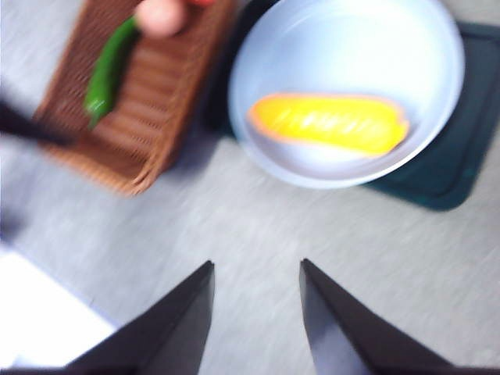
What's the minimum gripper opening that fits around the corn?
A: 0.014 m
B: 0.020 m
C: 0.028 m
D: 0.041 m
D
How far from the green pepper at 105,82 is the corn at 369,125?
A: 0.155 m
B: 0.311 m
B
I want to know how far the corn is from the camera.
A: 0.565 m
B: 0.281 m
B
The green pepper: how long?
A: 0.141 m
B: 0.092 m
A
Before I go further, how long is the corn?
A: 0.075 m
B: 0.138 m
B
